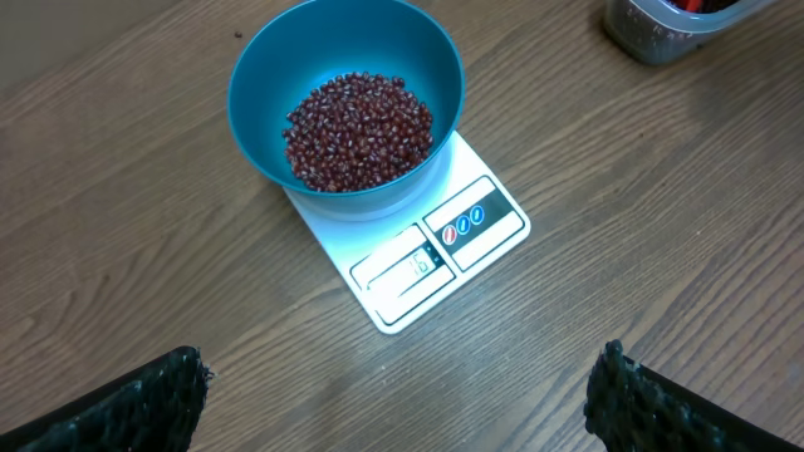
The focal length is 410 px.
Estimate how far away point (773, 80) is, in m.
0.385
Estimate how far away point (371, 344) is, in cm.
32.9
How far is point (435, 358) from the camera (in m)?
0.323
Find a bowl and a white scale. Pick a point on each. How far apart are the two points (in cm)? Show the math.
Bowl: at (333, 38), depth ≈ 33.7 cm
White scale: at (408, 250), depth ≈ 33.2 cm
Offset across the image ≈ 18.6 cm
Depth offset = 33.7 - 33.2 = 0.5 cm
Total distance = √(offset across the image² + depth offset²) = √(18.6² + 0.5²) = 18.6 cm
